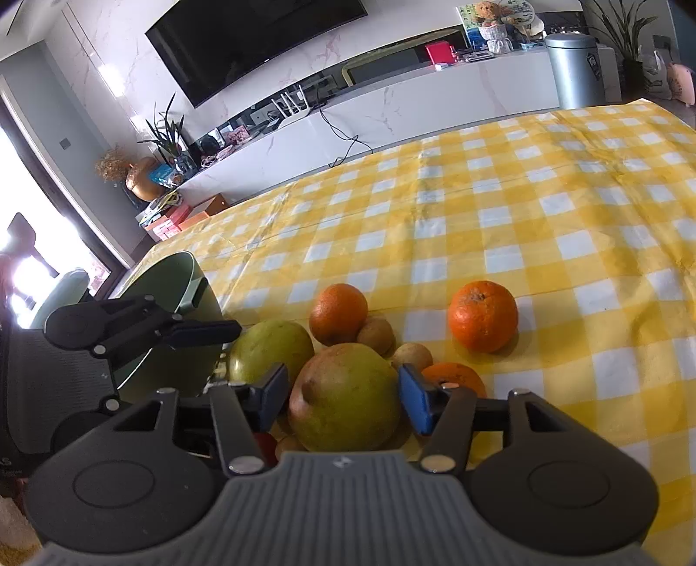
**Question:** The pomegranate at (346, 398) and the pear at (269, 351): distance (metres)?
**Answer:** 0.064 m

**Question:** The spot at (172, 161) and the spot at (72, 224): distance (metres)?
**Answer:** 1.108 m

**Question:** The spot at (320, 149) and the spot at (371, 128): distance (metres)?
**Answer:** 0.304 m

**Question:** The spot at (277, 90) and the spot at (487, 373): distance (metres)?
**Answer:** 1.996 m

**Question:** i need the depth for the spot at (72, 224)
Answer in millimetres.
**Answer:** 2023 mm

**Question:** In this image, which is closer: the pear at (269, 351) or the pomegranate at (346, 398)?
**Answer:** the pomegranate

